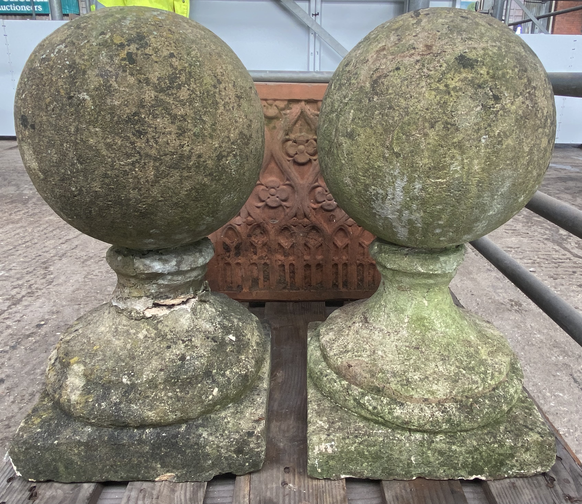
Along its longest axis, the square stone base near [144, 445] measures 16 in.
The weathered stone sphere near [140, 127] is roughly 15 in across.
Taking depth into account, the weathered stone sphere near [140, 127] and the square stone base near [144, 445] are 20 in apart.
